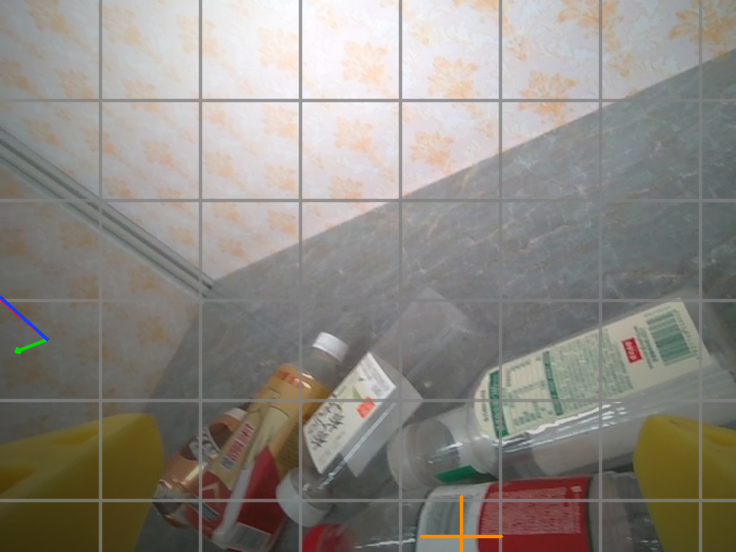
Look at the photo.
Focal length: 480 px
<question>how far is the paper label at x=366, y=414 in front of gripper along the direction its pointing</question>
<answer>18.4 cm</answer>
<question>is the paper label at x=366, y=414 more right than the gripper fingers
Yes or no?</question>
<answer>No</answer>
